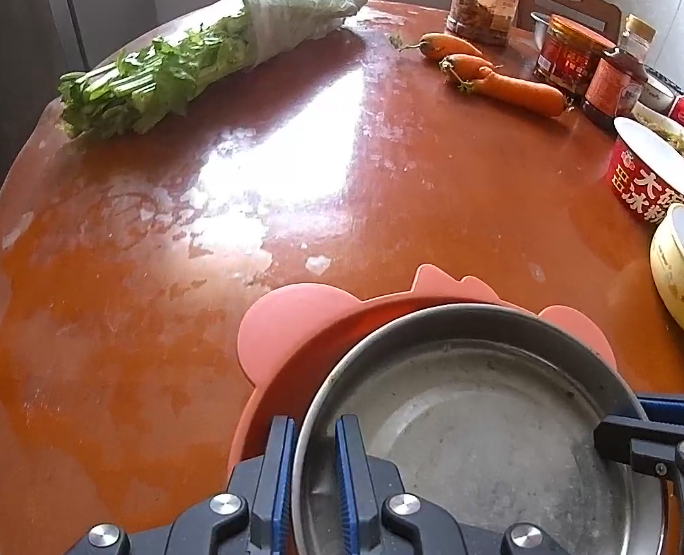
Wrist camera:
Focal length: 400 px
[request] Estimate the distance from the camera to the point at (430, 289).
[reply] approximately 0.15 m
[request] Judge whether the point at (379, 251) lies more than 0.1 m away from the camera.
[reply] yep
[request] Which one is less deep in the scene, the point at (475, 426) or the point at (582, 62)?
[reply] the point at (475, 426)
[request] How far does the camera sit from the point at (208, 330)?
[reply] approximately 0.17 m
